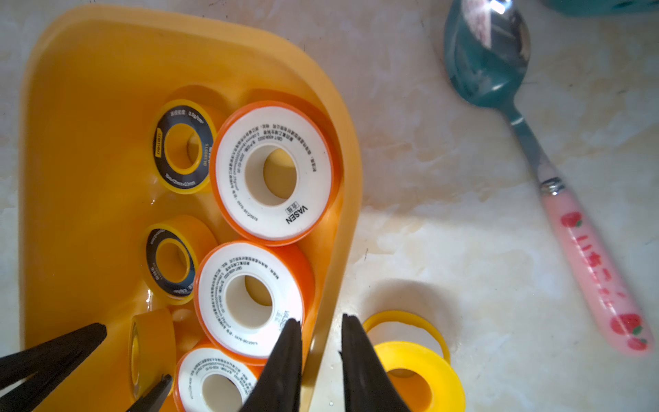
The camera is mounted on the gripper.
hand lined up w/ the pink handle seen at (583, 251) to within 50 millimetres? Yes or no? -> no
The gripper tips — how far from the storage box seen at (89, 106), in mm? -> 165
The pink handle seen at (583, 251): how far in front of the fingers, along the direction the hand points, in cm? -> 2.6
